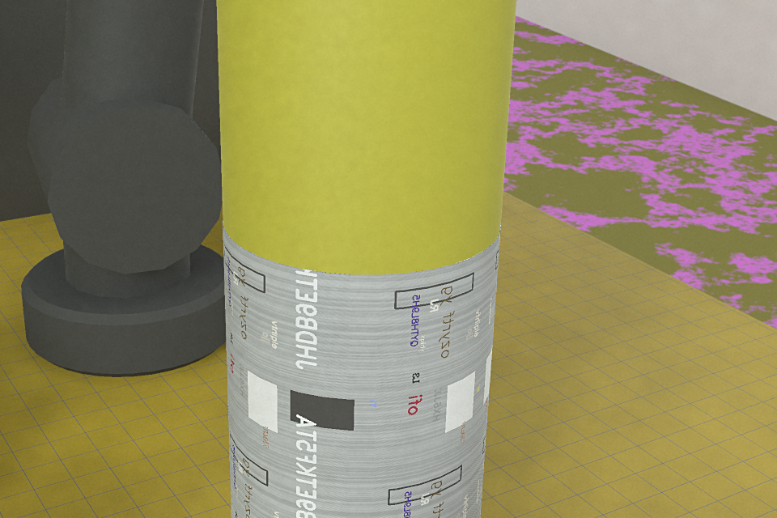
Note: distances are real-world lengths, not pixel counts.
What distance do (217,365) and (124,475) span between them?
10.5 centimetres

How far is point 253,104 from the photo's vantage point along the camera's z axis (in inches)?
12.89

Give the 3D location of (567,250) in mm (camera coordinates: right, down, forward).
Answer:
(116, -5, 761)

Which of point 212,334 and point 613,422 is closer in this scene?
point 613,422

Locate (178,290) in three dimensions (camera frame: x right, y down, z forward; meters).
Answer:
(-0.108, 0.016, 0.605)

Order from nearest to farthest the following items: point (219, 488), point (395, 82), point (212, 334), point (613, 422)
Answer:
point (395, 82), point (219, 488), point (613, 422), point (212, 334)

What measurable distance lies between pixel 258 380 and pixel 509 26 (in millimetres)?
130

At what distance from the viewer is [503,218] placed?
81.0 centimetres

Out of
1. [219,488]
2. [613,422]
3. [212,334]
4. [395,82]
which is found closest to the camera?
[395,82]

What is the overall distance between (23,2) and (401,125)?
0.495 meters

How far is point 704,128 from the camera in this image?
357.2 cm

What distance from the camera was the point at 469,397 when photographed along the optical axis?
370 mm

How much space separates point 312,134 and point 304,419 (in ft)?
0.296

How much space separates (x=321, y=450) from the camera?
359 mm

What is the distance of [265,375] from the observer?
359 mm

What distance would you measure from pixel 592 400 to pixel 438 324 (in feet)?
0.838

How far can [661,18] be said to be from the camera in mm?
4133

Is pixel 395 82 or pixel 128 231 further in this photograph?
pixel 128 231

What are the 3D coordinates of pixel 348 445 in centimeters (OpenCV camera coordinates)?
(-1.2, 5.7, 35.7)

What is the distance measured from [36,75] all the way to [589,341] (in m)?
0.391

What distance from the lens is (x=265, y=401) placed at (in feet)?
1.189

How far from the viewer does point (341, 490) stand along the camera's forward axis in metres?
0.363

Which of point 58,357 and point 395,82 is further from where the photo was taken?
point 58,357
